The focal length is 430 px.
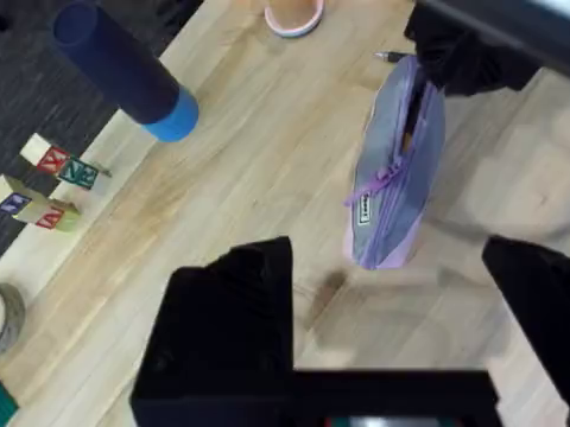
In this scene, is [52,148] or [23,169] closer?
[52,148]

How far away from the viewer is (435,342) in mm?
452

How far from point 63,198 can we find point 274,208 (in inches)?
12.14

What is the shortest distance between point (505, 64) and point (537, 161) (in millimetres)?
245

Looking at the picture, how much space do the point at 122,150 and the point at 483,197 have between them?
1.542 feet

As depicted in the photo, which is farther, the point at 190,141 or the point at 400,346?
the point at 190,141

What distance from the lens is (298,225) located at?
20.41 inches

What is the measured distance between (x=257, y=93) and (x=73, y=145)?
1354mm

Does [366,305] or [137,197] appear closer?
[366,305]

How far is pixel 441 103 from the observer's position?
445 millimetres

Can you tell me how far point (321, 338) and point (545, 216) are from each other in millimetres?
274

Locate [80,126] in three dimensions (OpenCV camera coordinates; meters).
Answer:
(-0.796, -0.339, 1.695)

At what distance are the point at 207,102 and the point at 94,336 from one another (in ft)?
1.11

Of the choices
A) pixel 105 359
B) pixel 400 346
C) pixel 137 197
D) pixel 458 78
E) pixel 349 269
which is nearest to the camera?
pixel 458 78

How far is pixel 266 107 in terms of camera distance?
0.57m

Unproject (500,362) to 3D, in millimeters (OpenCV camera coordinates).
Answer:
(218, 151, 433)

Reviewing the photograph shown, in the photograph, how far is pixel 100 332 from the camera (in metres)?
0.55

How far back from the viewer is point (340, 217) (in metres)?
0.51

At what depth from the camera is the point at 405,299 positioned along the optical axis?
0.47m

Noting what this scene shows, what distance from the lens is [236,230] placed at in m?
0.54

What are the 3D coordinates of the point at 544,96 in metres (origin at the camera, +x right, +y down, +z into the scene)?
(0.293, -0.132, 0.486)

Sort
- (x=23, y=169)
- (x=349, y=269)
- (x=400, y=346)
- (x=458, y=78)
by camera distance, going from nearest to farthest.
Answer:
(x=458, y=78)
(x=400, y=346)
(x=349, y=269)
(x=23, y=169)

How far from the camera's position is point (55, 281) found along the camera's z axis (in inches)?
22.89
